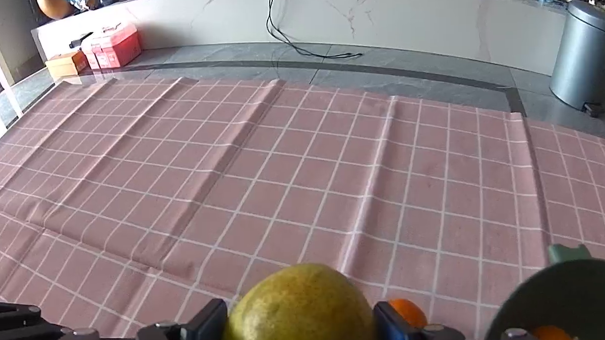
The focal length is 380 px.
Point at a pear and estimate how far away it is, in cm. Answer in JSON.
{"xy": [302, 333], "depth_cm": 10.4}
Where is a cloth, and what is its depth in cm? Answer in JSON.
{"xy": [256, 182], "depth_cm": 39.4}
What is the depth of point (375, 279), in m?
0.302
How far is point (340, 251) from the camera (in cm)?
32.5
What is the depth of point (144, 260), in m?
0.335
